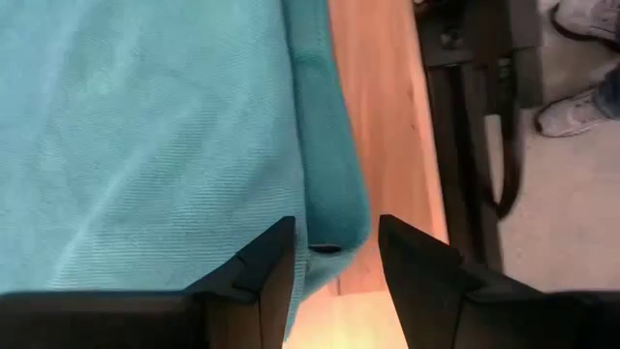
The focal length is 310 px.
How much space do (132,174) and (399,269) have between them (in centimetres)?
11.0

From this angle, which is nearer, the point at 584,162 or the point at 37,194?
the point at 37,194

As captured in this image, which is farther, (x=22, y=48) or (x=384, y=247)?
(x=22, y=48)

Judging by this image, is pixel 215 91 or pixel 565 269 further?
pixel 565 269

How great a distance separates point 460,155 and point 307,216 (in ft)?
0.215

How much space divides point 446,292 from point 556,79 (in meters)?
1.008

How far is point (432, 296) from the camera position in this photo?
0.071 m

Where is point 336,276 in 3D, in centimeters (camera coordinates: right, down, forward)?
(1.0, 4.2, 13.1)

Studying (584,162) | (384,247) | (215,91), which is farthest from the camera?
(584,162)

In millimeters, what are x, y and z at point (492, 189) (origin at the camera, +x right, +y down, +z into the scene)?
(72, 5, 124)

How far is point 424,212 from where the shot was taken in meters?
0.127

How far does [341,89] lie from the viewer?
0.125m

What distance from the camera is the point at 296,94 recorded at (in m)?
0.125

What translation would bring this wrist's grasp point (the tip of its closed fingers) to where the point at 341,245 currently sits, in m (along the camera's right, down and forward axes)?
(0.001, 0.008, 0.014)

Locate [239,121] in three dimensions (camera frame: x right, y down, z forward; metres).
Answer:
(-0.029, -0.022, 0.123)

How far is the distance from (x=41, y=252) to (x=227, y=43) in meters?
0.124

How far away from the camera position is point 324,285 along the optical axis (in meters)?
0.133

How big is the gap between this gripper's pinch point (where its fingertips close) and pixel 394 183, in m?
0.033

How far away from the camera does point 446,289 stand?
0.065 m

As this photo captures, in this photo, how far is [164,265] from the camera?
127 mm

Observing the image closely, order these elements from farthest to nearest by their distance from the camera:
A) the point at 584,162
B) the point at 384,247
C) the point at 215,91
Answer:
the point at 584,162 > the point at 215,91 > the point at 384,247

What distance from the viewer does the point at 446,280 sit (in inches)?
2.56

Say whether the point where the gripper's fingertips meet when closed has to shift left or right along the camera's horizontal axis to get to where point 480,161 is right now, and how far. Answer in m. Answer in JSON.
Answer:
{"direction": "right", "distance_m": 0.056}

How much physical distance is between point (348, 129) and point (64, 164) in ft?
0.406

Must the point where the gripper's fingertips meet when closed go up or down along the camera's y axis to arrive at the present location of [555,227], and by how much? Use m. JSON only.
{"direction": "down", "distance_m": 0.118}

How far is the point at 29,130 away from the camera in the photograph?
136 millimetres
